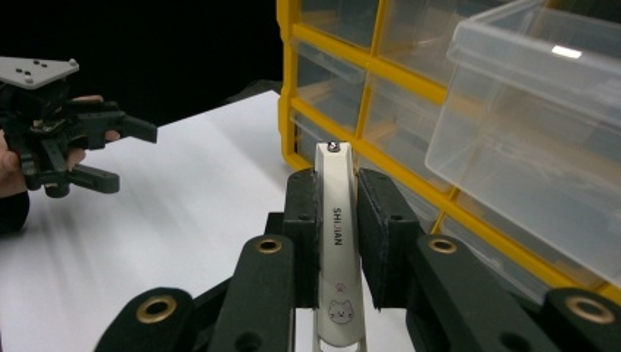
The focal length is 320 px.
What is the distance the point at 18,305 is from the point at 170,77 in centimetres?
105.6

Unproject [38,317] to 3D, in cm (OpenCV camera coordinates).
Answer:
(-27.1, 14.2, 31.6)

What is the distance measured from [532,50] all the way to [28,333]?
17.48 inches

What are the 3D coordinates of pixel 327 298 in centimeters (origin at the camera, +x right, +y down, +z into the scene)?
(0.4, 3.0, 7.8)

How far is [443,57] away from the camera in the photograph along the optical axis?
24.8 centimetres

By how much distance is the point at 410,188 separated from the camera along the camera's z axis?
32.1 cm

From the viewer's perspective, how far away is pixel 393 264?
7.3 centimetres

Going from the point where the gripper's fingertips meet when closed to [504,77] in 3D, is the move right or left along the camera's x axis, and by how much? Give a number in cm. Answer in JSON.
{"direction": "right", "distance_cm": 6.5}

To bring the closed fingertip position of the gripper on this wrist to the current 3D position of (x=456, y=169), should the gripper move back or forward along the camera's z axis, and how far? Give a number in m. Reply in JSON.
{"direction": "forward", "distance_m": 0.058}

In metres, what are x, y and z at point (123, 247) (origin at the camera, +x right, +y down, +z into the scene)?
(-0.225, 0.086, 0.382)

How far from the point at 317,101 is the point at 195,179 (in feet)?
0.72

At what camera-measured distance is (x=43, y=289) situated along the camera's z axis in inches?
13.30

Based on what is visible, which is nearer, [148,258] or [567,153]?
[567,153]

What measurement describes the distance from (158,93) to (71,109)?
0.96 meters

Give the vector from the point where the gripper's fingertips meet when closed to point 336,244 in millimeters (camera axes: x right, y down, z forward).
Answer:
(-2, 12, -28)

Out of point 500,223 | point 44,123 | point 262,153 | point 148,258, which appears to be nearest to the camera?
point 500,223

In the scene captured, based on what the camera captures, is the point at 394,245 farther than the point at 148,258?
No

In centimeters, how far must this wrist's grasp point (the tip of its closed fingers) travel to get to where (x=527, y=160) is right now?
9.6

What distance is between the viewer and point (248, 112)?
0.62 m

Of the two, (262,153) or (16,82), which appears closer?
(16,82)

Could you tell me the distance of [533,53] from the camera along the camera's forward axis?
11.2 centimetres

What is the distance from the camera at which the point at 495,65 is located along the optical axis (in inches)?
4.79

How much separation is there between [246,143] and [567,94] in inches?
19.08

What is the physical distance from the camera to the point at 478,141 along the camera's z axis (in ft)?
0.51

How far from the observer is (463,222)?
28.5 centimetres

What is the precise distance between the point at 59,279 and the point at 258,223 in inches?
8.89

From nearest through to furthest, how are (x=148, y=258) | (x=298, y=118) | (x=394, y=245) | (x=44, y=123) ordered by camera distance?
(x=394, y=245), (x=44, y=123), (x=148, y=258), (x=298, y=118)
